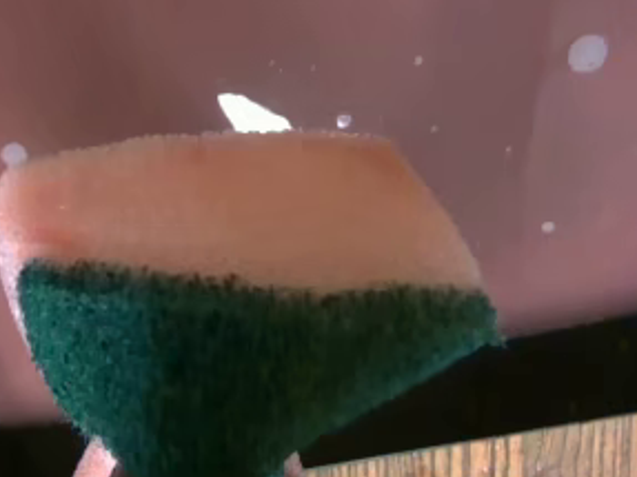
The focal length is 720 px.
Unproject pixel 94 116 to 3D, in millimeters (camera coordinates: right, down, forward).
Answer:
(-65, -36, 202)

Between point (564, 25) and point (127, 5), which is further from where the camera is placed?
point (564, 25)

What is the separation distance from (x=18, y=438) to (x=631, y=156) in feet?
0.713

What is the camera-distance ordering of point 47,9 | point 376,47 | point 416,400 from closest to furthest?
1. point 47,9
2. point 376,47
3. point 416,400

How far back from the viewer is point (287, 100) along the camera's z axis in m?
0.211

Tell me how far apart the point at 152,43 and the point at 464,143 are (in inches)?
3.83

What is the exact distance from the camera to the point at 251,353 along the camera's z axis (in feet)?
0.243

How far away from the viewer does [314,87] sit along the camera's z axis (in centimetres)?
21.1

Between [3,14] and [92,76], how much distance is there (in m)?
0.029

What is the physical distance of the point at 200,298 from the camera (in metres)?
0.073

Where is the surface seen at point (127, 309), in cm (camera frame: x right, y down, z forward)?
(-2.0, 0.7, 7.2)

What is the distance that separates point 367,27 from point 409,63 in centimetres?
1.6

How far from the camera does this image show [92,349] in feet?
0.237

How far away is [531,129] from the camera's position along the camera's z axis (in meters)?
0.229

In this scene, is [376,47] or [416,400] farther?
[416,400]

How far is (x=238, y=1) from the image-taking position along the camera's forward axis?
19.7 cm

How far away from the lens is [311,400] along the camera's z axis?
7.7cm

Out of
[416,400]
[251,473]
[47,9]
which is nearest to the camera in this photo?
[251,473]

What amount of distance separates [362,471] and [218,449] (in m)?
0.220

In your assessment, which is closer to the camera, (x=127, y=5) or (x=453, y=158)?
(x=127, y=5)

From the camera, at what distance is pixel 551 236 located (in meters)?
0.245

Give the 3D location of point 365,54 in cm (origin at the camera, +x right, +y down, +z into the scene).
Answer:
(1.2, -5.2, 21.0)

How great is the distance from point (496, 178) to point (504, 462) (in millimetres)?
117
